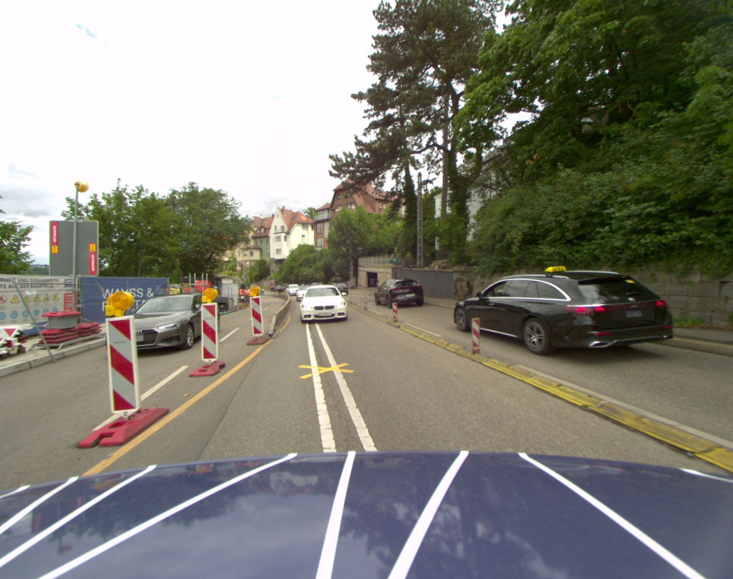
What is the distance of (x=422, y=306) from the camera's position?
55.2ft

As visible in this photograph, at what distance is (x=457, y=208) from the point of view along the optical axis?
24.9 metres

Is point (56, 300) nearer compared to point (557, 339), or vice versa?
point (557, 339)

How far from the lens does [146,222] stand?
20018mm

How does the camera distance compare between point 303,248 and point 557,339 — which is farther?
point 303,248

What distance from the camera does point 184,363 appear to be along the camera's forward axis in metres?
7.39

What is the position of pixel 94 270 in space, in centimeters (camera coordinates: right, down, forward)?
(-777, -53, 917)

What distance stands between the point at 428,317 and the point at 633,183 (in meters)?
7.57

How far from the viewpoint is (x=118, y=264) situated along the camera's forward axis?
1918 centimetres

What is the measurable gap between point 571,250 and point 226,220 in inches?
1339

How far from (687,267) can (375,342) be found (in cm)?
716

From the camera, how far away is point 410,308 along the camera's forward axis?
17.4 meters

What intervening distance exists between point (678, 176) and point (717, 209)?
3.20ft

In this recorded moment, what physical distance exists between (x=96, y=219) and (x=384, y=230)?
43260 mm

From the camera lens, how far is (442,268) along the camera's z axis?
2044 centimetres

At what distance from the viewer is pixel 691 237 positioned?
733cm

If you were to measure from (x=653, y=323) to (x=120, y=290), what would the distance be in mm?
16021

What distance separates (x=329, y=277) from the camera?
61736 mm

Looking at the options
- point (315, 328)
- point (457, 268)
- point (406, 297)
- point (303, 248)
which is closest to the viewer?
point (315, 328)

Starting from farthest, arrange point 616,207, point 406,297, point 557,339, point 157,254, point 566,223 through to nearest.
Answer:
point 157,254 > point 406,297 > point 566,223 > point 616,207 > point 557,339

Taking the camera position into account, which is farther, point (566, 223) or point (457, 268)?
point (457, 268)

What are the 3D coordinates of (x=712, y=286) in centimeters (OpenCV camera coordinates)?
(702, -7, 708)

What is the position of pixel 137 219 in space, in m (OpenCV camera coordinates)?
(-13.17, -4.00, 18.48)
